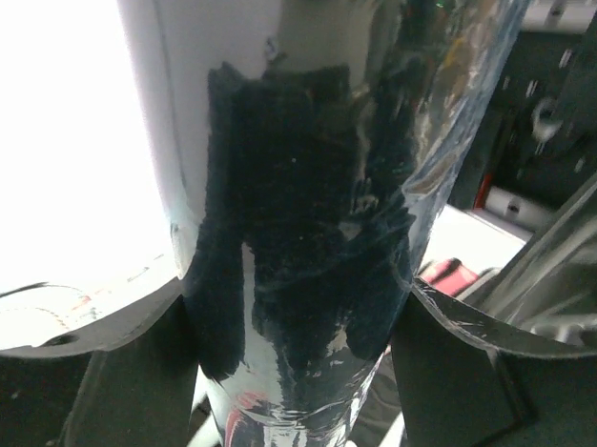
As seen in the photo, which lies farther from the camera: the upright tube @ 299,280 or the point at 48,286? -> The point at 48,286 is the more distant one.
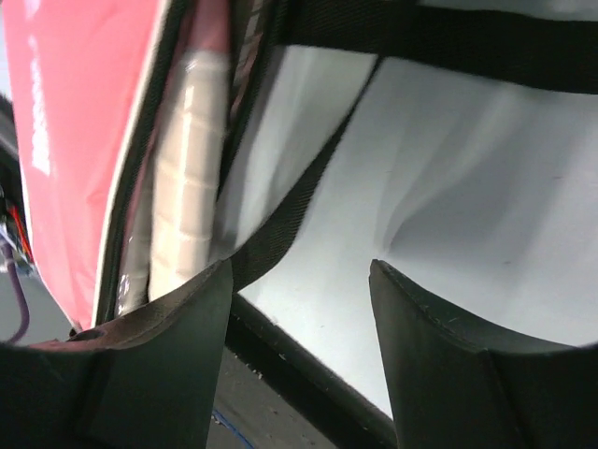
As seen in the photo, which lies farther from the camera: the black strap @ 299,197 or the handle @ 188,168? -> The black strap is the more distant one.
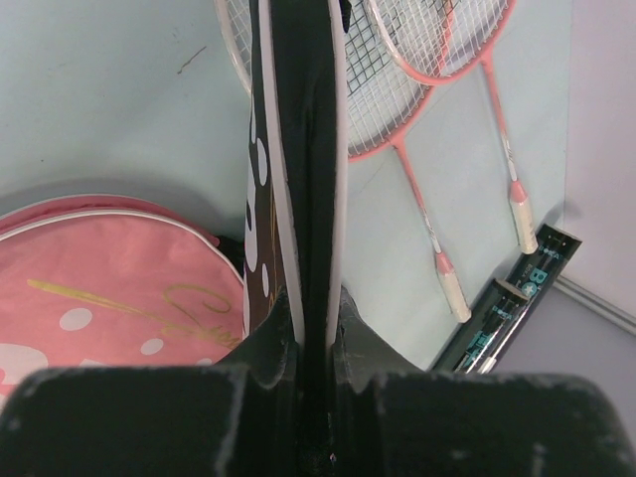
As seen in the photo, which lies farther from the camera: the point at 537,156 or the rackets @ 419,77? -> The point at 537,156 is the more distant one.
